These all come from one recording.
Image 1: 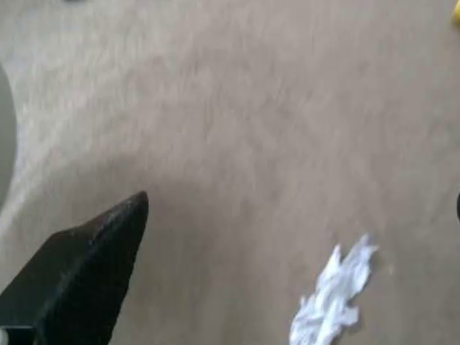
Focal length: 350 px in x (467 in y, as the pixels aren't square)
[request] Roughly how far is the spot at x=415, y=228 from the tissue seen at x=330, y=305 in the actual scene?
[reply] Approx. 10 centimetres
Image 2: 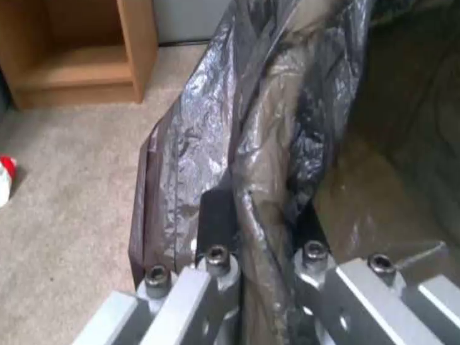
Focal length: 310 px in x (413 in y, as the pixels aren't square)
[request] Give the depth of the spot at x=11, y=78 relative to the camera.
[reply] Approx. 88 centimetres
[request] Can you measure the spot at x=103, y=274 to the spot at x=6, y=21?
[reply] Approx. 68 centimetres
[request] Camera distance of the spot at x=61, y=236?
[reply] Approx. 63 centimetres
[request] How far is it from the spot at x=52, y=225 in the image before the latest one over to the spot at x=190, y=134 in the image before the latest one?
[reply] Approx. 19 centimetres
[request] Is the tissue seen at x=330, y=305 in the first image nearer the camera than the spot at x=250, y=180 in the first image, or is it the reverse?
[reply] The tissue seen at x=330, y=305 in the first image
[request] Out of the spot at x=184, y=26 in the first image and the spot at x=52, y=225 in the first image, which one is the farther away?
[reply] The spot at x=184, y=26 in the first image
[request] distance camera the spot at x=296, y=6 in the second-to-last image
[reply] Approx. 54 centimetres
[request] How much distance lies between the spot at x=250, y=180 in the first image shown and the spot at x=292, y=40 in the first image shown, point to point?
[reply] Approx. 19 centimetres
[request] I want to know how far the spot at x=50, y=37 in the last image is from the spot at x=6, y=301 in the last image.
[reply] Approx. 75 centimetres
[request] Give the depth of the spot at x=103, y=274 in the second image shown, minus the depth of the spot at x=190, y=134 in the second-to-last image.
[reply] 10 centimetres
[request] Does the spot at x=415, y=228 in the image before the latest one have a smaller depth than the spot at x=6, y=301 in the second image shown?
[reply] Yes
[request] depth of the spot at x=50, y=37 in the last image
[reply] Approx. 104 centimetres
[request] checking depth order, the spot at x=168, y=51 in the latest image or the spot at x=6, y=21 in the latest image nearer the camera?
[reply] The spot at x=6, y=21 in the latest image
